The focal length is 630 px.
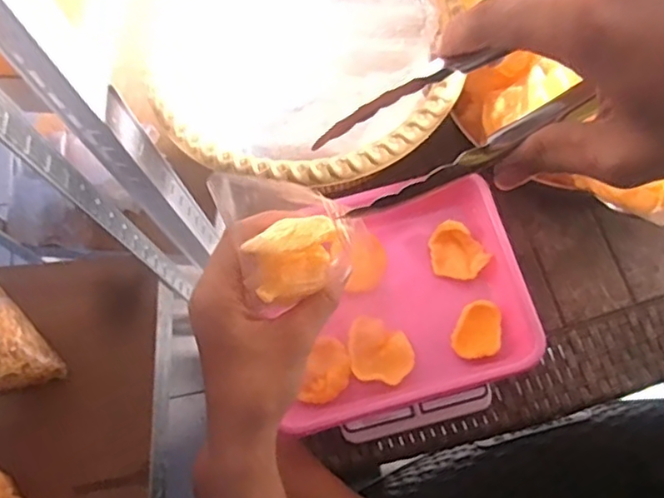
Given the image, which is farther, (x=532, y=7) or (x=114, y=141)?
(x=114, y=141)

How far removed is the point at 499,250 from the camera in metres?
0.509

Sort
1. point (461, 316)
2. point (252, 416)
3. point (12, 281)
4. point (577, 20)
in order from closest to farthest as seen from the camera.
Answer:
point (577, 20)
point (252, 416)
point (461, 316)
point (12, 281)

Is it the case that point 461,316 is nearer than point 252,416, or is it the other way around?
point 252,416

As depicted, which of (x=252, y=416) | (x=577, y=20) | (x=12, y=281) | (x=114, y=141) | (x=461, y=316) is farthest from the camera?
(x=12, y=281)

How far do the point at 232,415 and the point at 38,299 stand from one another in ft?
1.708

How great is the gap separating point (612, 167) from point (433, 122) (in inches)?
10.89

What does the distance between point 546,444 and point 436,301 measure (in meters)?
0.233

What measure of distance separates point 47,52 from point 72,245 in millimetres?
439

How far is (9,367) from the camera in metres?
0.670

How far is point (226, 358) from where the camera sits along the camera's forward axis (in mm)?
348

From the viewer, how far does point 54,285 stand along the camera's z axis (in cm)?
80.2

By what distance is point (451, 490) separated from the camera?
0.615m

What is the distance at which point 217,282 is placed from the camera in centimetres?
35.7

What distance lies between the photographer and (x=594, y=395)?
0.520 m

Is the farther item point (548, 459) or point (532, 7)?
point (548, 459)

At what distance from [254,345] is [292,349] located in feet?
0.075

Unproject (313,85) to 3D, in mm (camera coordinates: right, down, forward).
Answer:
(-17, -155, 595)

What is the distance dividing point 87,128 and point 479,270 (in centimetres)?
35.4

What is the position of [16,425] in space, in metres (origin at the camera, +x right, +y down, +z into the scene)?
(-0.349, 0.196, 0.720)

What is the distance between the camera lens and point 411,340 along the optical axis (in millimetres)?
508

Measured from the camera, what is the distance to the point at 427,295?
1.717 ft

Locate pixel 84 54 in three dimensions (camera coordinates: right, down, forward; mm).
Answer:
(-199, -157, 519)
